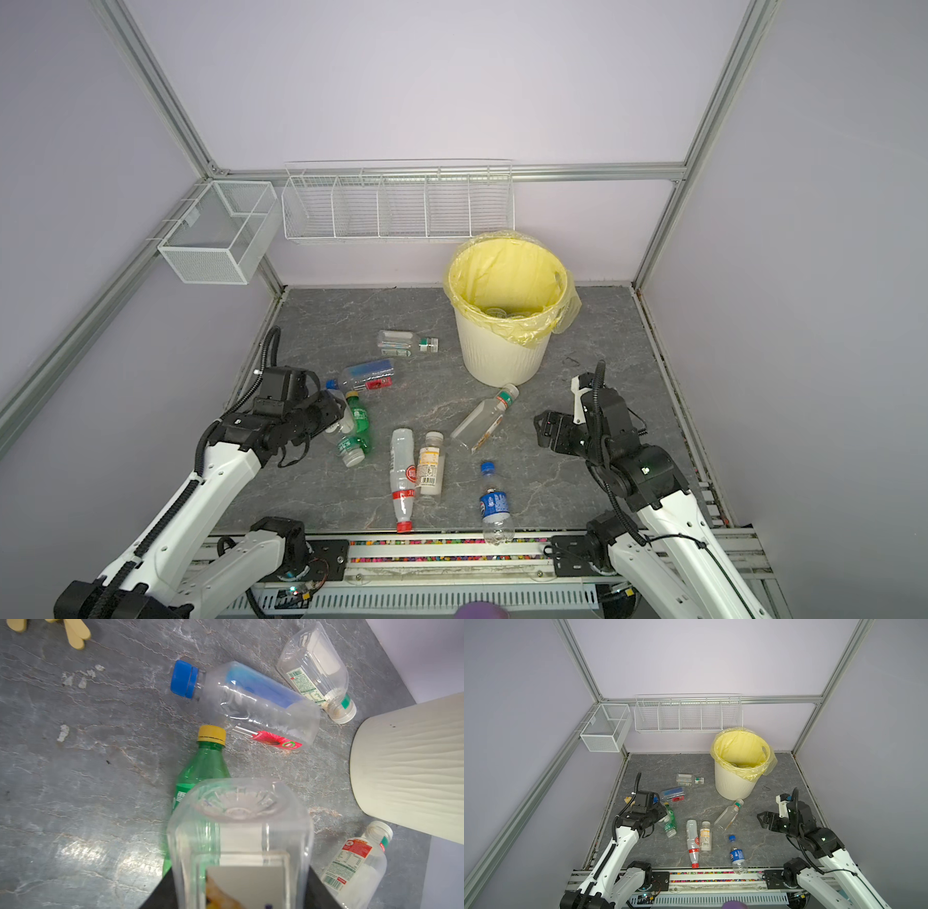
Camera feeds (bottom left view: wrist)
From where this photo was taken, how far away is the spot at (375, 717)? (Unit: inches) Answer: around 13.9 in
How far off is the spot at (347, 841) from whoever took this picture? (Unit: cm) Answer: around 32.7 cm
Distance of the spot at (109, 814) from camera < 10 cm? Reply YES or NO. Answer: NO
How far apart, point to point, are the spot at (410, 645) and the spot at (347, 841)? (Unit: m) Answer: around 0.477 m
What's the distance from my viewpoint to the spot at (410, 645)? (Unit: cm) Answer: around 40.2 cm
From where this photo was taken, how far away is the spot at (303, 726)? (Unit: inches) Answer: around 8.0 in
